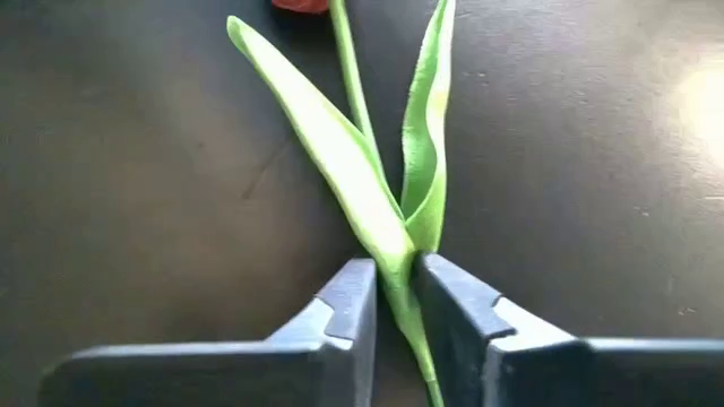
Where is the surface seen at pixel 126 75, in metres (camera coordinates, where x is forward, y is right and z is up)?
(0.107, -0.071, 0.037)

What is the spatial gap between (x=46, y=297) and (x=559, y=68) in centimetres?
16.2

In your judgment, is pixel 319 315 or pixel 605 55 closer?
pixel 319 315

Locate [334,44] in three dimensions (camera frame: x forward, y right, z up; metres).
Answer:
(0.113, -0.011, 0.048)

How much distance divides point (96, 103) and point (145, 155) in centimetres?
2.1

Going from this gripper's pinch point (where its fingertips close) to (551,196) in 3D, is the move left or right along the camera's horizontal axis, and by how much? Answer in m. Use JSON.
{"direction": "right", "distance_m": 0.044}

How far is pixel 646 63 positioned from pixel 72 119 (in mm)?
177

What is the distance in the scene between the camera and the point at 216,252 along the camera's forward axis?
0.331 feet

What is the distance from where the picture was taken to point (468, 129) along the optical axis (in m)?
0.11

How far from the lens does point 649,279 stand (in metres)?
0.11

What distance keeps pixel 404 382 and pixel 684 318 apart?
84 millimetres

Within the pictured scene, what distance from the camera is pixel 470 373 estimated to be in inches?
2.73

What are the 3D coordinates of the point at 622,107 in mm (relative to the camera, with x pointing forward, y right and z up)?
(115, 80, 30)

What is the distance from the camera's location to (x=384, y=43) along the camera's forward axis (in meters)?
0.11

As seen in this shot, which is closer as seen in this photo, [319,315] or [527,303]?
[319,315]

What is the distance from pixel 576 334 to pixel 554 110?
0.07m

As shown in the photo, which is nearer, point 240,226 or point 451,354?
point 451,354

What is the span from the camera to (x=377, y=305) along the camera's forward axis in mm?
99

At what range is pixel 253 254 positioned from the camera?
0.332 feet

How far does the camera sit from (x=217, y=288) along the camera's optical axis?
0.10 m

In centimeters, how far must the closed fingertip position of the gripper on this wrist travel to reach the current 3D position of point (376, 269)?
1.5

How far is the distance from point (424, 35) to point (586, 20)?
0.06 meters

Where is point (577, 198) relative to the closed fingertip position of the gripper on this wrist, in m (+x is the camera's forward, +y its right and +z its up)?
(0.001, 0.052, 0.020)

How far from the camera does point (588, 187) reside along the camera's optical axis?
0.11 m

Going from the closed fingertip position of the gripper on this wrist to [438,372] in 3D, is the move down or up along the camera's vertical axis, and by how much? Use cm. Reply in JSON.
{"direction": "down", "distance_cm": 2.3}
